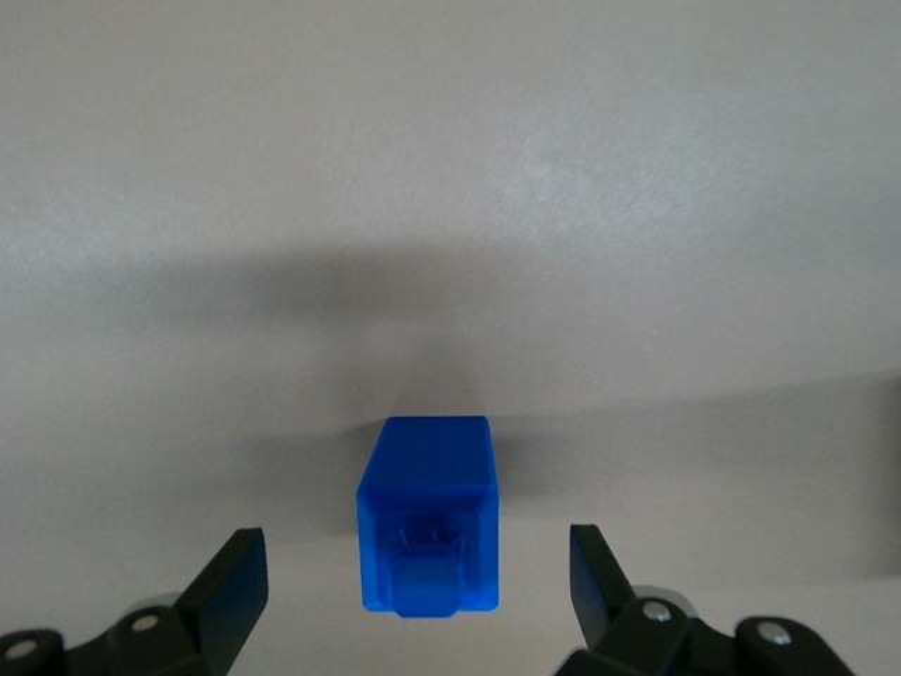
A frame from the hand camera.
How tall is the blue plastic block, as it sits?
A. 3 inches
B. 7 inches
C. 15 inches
A

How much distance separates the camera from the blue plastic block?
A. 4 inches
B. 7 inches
B

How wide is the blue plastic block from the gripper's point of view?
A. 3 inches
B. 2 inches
B

